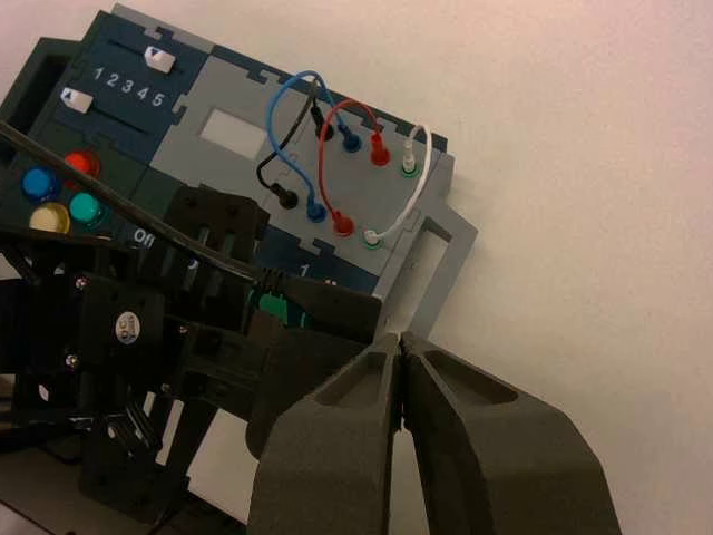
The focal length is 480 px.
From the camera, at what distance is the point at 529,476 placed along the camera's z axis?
2.71 inches

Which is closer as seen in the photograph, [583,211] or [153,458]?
[153,458]

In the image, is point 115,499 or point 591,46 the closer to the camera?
point 115,499

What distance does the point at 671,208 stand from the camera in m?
0.370

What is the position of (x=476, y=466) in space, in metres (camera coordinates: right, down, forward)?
(0.018, 0.030, 0.070)

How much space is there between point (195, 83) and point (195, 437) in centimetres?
27.4

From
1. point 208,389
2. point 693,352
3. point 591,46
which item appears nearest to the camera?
point 208,389

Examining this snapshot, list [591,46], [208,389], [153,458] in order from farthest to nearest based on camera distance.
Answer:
[591,46] > [153,458] > [208,389]

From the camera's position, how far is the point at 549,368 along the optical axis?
0.370m

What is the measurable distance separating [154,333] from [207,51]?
28.1 cm

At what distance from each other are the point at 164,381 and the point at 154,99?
0.271 metres

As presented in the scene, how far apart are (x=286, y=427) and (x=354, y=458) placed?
1.5cm

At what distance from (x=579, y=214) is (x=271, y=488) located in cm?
37.7

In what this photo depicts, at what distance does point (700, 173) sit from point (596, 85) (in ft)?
0.364

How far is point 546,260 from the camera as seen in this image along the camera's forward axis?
0.382 m

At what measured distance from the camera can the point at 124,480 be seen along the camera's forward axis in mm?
207

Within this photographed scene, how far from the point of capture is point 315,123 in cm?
32.5

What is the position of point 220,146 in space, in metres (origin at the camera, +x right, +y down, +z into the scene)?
(-0.101, -0.090, 0.356)

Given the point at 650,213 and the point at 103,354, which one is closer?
the point at 103,354

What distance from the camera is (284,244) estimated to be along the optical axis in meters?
0.335

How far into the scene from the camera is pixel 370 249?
0.324 metres

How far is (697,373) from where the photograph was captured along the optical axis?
0.351 m

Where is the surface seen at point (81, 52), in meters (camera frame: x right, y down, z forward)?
(-0.220, -0.173, 0.385)
